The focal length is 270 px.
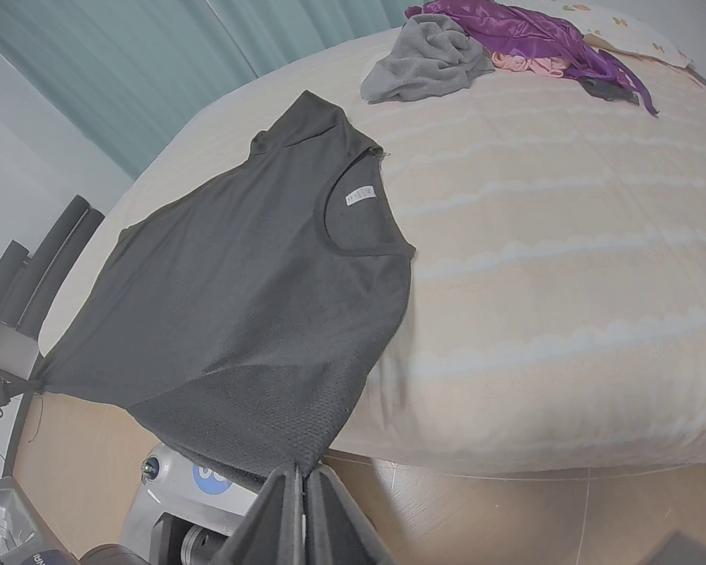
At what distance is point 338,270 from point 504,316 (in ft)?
0.42

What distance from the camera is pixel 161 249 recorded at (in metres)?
0.37

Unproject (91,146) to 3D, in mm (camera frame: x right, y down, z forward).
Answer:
(-2139, -1315, 1561)

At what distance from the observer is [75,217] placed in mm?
1478

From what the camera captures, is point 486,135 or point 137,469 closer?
point 486,135

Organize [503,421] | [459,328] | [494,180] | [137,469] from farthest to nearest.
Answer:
[137,469] → [494,180] → [459,328] → [503,421]

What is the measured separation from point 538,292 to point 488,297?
0.04 meters

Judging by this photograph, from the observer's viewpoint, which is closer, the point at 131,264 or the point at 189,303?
the point at 189,303

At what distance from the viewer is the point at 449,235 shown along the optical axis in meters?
0.23

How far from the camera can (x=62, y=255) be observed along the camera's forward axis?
4.414 feet

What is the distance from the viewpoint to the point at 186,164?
63.4cm

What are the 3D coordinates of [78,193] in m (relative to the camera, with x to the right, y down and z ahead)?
(-2.191, -0.871, 1.505)

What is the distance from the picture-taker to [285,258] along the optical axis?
242mm

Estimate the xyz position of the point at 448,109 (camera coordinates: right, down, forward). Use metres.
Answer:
(0.144, -0.249, 0.363)

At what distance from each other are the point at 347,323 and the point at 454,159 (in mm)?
231

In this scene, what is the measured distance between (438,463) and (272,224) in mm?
279

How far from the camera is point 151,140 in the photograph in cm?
170.7

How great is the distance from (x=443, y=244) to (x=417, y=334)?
85 millimetres

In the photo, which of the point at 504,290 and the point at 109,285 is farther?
the point at 109,285

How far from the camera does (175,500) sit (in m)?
0.28

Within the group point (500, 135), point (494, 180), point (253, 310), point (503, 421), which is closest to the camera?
point (503, 421)

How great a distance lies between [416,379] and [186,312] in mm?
245

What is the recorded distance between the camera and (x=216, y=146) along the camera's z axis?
61.4cm
